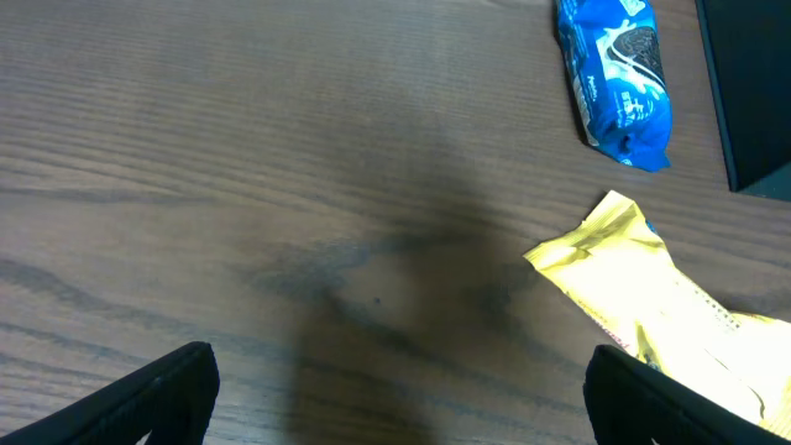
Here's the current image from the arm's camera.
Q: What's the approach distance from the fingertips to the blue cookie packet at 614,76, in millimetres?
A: 157 mm in the pointing direction.
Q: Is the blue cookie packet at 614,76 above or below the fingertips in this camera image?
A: The blue cookie packet at 614,76 appears above the fingertips in the camera image.
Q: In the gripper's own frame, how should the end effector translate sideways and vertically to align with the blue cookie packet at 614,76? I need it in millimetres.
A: Move the gripper 117 mm to the right and 49 mm up.
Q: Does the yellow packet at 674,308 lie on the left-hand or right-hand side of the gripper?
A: Confirmed: right.
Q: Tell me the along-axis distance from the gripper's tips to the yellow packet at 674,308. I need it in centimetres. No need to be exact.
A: That'd be 7 cm.
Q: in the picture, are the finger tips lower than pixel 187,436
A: No.
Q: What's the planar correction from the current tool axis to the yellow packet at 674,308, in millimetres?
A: The alignment correction needed for the yellow packet at 674,308 in the end effector's frame is 119 mm to the right and 36 mm down.
